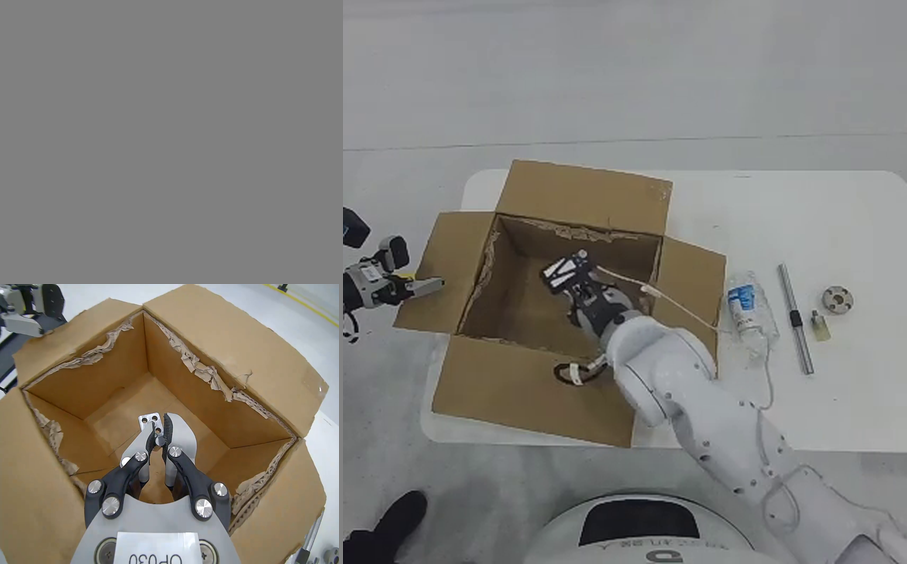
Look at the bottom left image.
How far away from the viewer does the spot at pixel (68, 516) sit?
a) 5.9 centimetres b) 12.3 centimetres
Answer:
b)
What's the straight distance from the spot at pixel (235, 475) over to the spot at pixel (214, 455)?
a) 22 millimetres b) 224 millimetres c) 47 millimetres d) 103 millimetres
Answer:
d)
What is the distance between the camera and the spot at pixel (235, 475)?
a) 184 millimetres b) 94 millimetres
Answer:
a)
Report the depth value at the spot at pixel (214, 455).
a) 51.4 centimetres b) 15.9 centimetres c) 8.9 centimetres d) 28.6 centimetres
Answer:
d)
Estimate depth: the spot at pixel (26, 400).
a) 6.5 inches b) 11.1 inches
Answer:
a)
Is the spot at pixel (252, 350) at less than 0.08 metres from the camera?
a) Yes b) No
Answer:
b)
